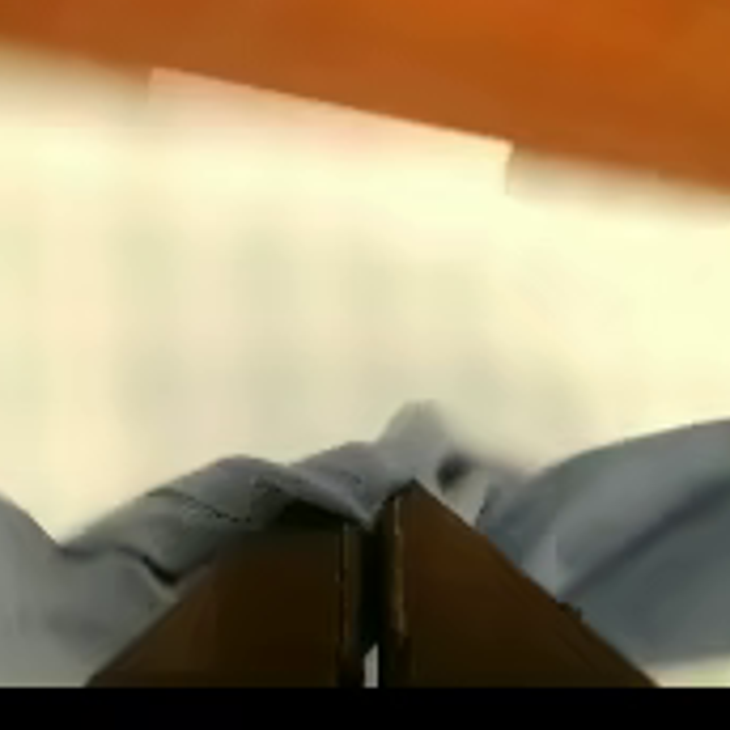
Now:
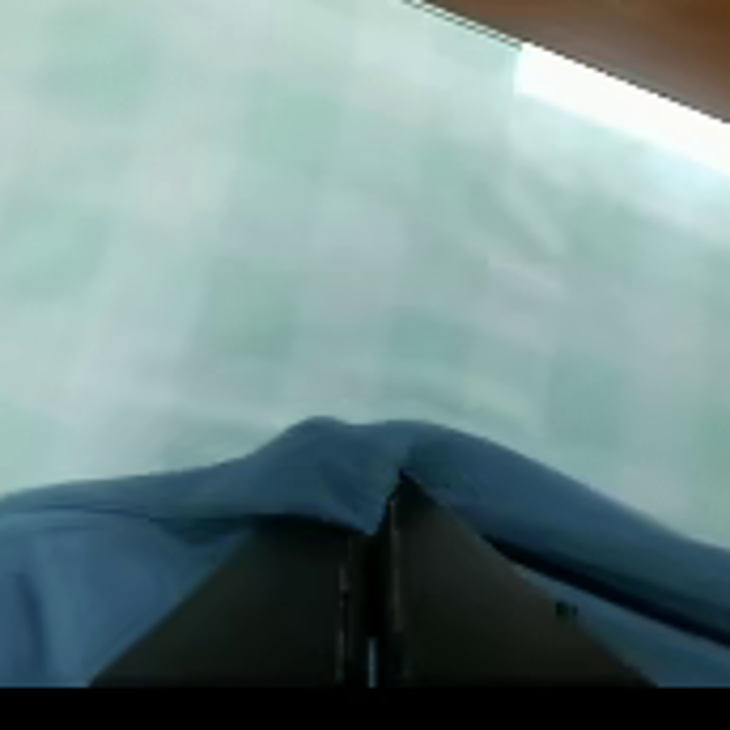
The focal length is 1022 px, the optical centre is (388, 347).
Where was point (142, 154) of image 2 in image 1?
out of view
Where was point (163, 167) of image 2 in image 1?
out of view
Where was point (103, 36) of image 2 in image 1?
out of view
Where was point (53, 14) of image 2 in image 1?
out of view
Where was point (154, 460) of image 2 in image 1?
out of view
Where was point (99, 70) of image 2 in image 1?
out of view
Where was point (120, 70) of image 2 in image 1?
out of view
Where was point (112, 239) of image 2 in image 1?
out of view
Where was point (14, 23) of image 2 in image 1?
out of view
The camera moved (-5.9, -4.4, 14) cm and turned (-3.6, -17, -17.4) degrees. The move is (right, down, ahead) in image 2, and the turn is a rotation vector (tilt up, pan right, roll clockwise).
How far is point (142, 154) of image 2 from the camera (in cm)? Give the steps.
Same point in image 1: out of view, so can't triangulate
Depth ≈ 39.9 cm
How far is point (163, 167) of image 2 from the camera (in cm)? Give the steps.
Same point in image 1: out of view, so can't triangulate
Depth ≈ 40.1 cm
